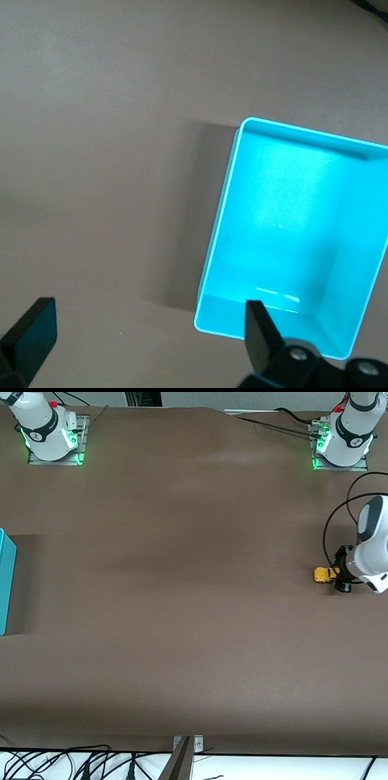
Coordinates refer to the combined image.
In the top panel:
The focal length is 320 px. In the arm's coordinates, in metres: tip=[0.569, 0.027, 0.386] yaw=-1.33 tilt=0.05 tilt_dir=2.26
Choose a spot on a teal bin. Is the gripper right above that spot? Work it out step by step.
Teal bin: at (385, 247)
Going straight down, the gripper lands at: (176, 192)
Offset right in the image: about 0.291 m
Offset up in the image: about -0.061 m
Image right, in the arm's axes = (cos(yaw), sin(yaw)) = (cos(-1.33), sin(-1.33)) = (0.238, -0.971)
Image up, in the arm's axes = (-sin(yaw), cos(yaw)) = (0.971, 0.238)
Move = offset right * image right + offset up * image up = 0.291 * (0.238, -0.971) + (-0.061) * (0.971, 0.238) = (0.010, -0.297) m
Target = tip + move = (0.569, 0.027) + (0.010, -0.297) = (0.579, -0.270) m
Distance to move = sqrt(0.010^2 + (-0.297)^2) = 0.297 m
Lined up (within 0.02 m)? 0.297 >= 0.02, so no
